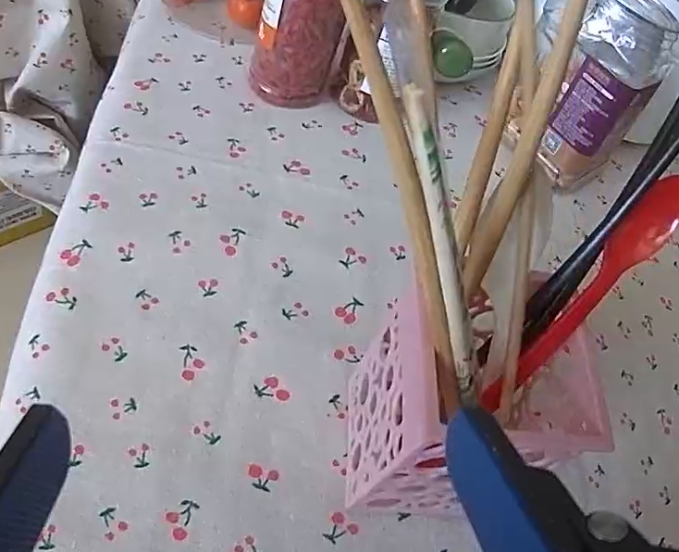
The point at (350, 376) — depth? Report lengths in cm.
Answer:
28.5cm
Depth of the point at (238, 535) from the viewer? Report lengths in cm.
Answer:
22.1cm
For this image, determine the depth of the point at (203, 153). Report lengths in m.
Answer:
0.345m
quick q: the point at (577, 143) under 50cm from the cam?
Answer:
yes
